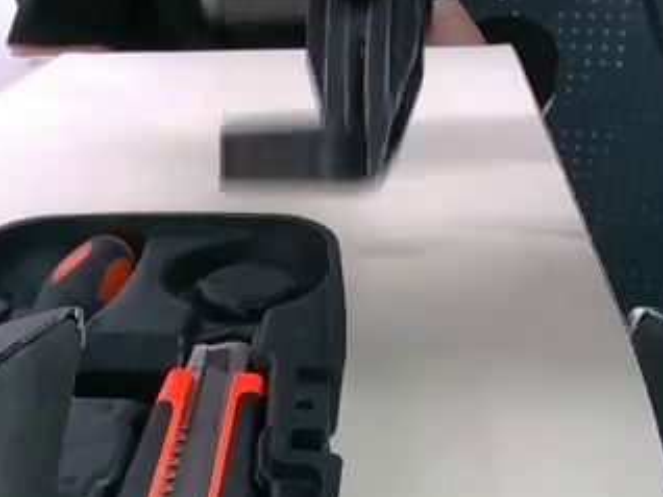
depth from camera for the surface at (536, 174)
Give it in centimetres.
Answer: ~41.3 cm
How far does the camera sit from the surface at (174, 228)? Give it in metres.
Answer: ~0.311 m
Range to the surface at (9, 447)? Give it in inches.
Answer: ~2.9 in
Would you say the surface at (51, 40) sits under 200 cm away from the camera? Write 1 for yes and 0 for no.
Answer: 1
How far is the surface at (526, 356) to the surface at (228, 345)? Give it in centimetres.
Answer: ~9.5 cm
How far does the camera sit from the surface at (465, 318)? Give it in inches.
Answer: ~11.3 in
